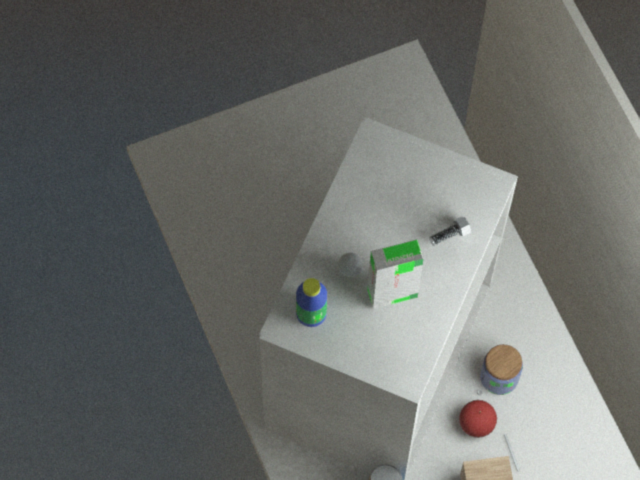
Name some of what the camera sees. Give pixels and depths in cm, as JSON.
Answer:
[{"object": "bottle", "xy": [311, 303], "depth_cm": 317.3}, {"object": "box", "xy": [394, 274], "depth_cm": 315.3}]

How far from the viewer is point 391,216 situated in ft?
10.995

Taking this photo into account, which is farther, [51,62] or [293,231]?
[51,62]

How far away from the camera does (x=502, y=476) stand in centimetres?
359.9

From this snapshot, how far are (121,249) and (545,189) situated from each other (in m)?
1.281

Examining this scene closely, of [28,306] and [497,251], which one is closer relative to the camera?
[497,251]

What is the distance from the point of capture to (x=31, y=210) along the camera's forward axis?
4957 millimetres

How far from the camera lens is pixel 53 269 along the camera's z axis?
4.886 m

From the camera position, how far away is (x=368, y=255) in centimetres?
331.9

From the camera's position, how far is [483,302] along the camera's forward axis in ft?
12.592

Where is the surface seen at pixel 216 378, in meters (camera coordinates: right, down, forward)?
(-0.270, 0.361, 4.764)

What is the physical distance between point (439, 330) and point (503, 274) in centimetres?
63.6

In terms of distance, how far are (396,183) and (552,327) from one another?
627 mm

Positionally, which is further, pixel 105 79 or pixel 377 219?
pixel 105 79

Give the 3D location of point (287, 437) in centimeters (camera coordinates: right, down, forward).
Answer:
(-6.6, 40.1, 370.3)

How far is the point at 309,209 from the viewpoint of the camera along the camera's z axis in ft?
12.870

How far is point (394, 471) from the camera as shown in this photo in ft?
11.675

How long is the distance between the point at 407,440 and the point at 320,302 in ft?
1.256
